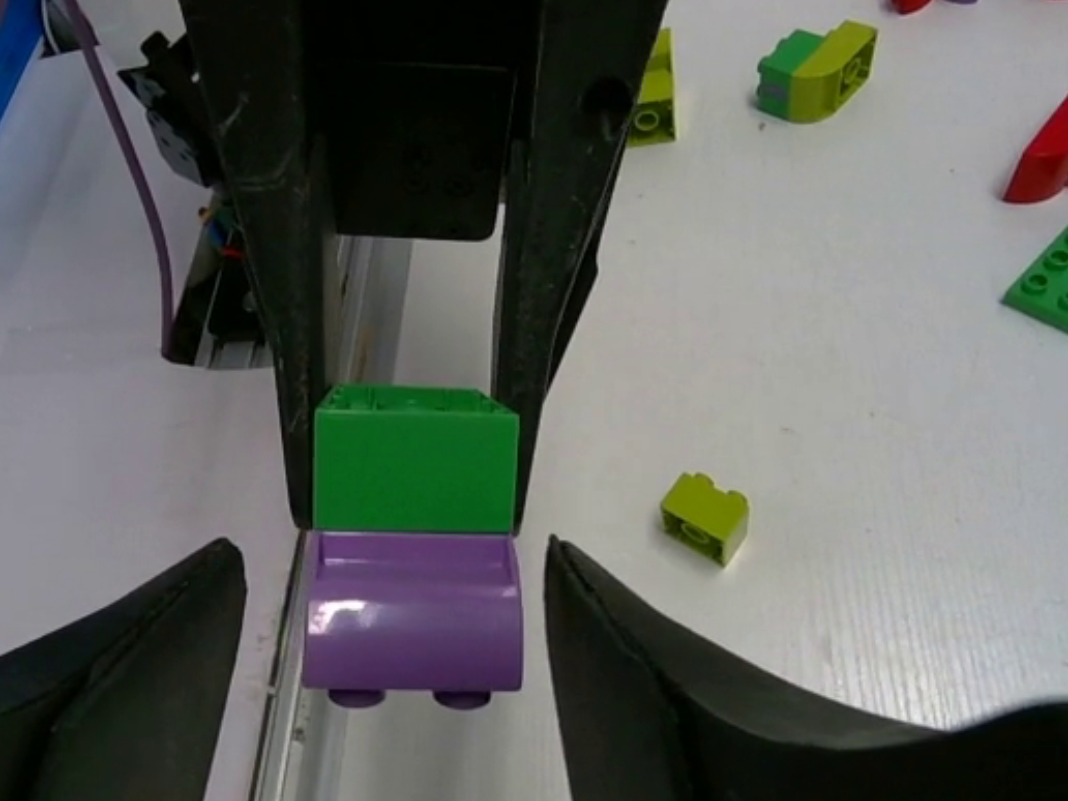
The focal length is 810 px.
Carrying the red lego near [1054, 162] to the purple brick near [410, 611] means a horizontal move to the left in the frame.
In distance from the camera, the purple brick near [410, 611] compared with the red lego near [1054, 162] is closer.
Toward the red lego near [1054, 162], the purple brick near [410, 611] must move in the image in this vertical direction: up.
